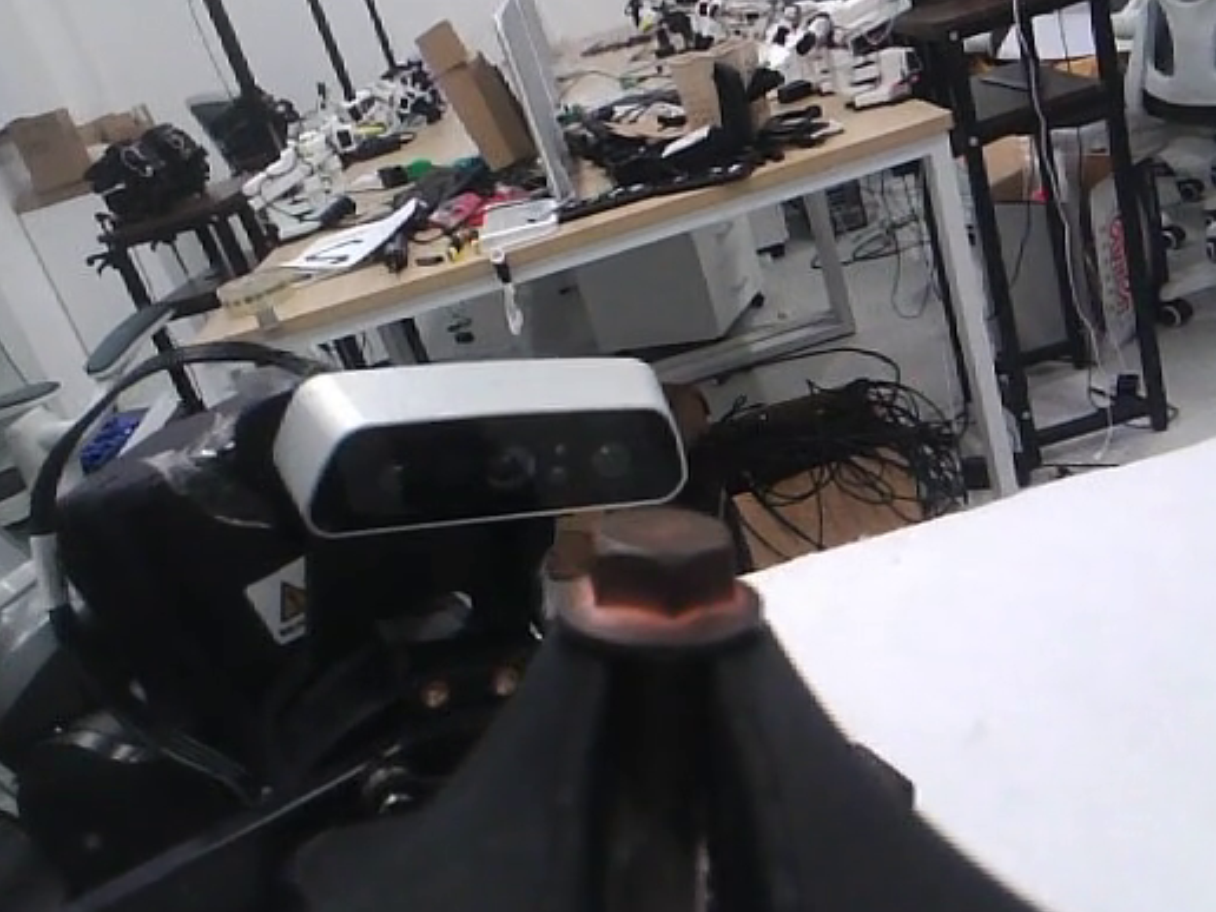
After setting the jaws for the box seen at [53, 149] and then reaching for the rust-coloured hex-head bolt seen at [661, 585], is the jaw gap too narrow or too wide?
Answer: Too wide
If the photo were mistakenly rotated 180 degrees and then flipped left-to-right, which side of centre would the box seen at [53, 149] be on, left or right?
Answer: Left
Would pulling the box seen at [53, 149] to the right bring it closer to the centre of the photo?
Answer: Yes
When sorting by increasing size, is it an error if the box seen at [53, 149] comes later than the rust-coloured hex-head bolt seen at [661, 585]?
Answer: No
